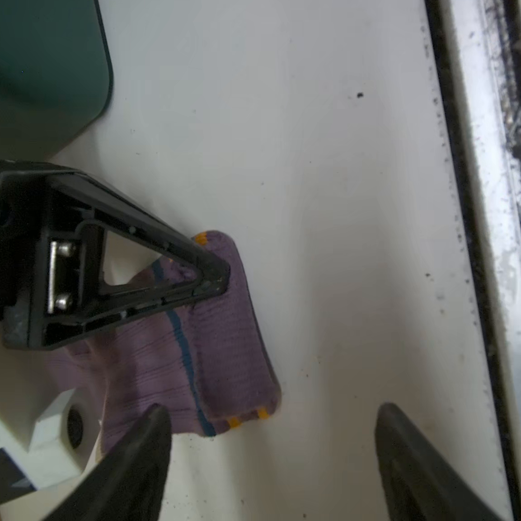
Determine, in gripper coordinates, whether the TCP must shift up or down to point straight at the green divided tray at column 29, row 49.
up

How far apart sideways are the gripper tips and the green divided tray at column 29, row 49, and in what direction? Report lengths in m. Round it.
left 0.12 metres

